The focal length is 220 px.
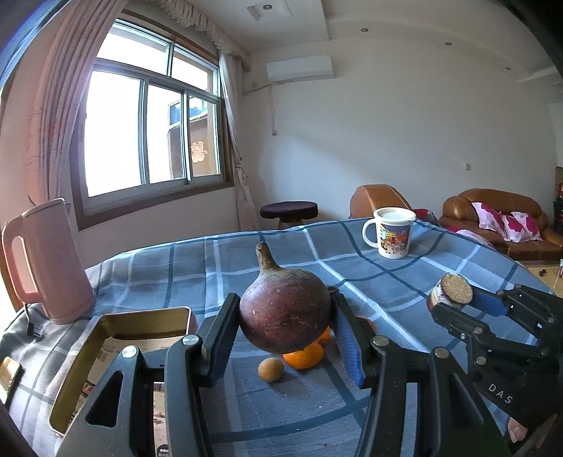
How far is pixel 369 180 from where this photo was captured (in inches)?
93.11

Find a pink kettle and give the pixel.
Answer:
(42, 263)

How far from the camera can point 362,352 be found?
2.77 inches

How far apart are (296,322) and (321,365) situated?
0.15m

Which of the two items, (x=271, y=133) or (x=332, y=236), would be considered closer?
(x=332, y=236)

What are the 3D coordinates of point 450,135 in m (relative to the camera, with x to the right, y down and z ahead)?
(2.111, -1.355, 1.862)

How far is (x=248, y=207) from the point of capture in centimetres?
255.5

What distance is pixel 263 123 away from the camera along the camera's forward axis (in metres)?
2.44

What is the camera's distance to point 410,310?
26.5cm

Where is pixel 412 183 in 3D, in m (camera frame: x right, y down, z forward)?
(1.563, -0.713, 2.225)

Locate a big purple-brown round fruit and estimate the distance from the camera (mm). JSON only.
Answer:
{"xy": [285, 316], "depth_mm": 91}

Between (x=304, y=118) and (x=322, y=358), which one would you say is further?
(x=304, y=118)

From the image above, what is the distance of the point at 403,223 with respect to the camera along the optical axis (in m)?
0.40

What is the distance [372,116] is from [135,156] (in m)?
2.45

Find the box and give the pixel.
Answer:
[105, 337]

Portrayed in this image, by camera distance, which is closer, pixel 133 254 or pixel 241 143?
pixel 133 254

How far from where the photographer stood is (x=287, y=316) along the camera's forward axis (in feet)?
0.30

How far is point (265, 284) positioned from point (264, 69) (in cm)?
308.5

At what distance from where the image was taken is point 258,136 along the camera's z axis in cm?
250.9

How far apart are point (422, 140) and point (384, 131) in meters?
0.52
